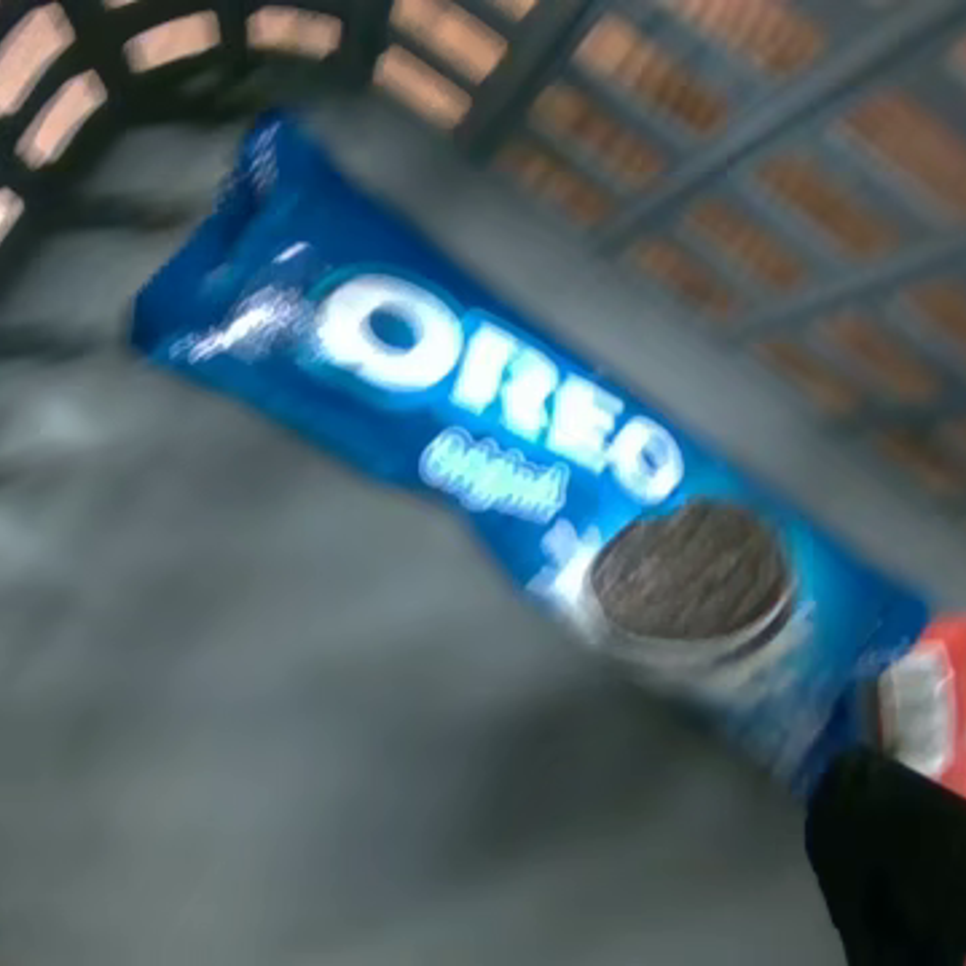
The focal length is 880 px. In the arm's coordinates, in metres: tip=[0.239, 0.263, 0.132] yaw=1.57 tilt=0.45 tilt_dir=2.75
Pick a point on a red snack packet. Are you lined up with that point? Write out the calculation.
Red snack packet: pixel (935, 685)
Spot straight below the gripper: (298, 604)
Gap right in the picture ≈ 0.164 m
Gap up in the picture ≈ -0.022 m
Picture right, in the arm's axes = (cos(yaw), sin(yaw)) = (cos(1.57), sin(1.57)) = (0.001, 1.000)
Picture up, in the arm's axes = (-sin(yaw), cos(yaw)) = (-1.000, 0.001)
Move = gap right × picture right + gap up × picture up = 0.164 × (0.001, 1.000) + (-0.022) × (-1.000, 0.001) = (0.022, 0.164) m
Goal = tip + move = (0.239, 0.263) + (0.022, 0.164) = (0.261, 0.427) m
Distance to move = √(0.022² + 0.164²) = 0.165 m
Lined up (within 0.02 m)? 0.165 ≥ 0.02, so no
